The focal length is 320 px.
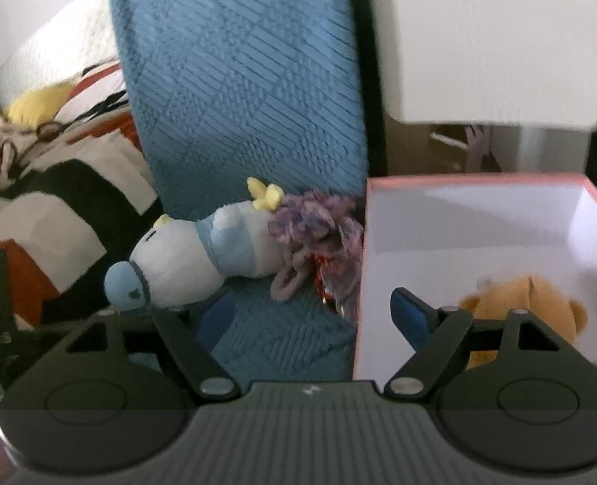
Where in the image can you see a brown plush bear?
(530,304)

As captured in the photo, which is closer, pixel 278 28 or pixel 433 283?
pixel 278 28

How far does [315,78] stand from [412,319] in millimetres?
300

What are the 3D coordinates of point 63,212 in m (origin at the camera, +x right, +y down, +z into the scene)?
(-0.364, -0.039, 0.391)

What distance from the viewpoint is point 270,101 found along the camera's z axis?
0.348 meters

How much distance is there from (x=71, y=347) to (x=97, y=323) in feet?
0.041

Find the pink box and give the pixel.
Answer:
[367,295]

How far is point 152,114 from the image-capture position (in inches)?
15.12

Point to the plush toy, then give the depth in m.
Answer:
(195, 256), 0.367 m

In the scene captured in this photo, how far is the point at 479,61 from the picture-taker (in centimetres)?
29.0

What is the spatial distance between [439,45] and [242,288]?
400 millimetres

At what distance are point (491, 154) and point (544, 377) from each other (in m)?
1.278

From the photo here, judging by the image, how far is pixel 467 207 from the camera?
36.1 centimetres

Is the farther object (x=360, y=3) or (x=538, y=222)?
(x=538, y=222)

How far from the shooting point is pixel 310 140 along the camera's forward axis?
1.219ft

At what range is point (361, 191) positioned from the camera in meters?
0.379

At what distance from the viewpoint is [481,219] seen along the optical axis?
0.368 meters

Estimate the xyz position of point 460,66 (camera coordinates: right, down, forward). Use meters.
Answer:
(0.192, -0.207, 0.299)

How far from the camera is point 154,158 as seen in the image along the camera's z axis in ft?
1.384
